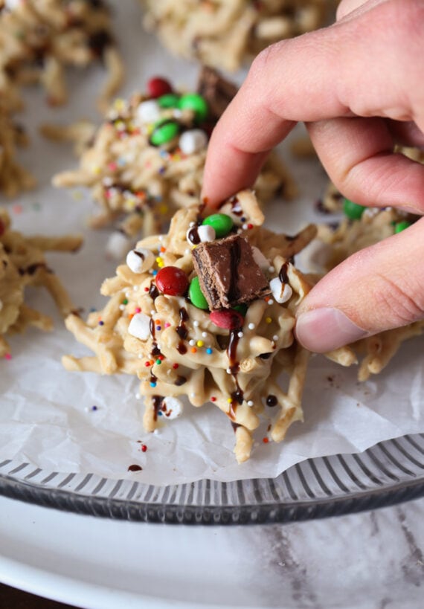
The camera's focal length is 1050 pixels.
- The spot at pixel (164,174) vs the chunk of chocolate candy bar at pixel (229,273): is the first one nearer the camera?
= Nope.
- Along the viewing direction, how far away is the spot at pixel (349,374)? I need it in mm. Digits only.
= 297
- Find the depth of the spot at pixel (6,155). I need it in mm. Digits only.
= 356
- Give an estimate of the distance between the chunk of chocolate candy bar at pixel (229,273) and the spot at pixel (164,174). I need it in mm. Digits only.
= 80
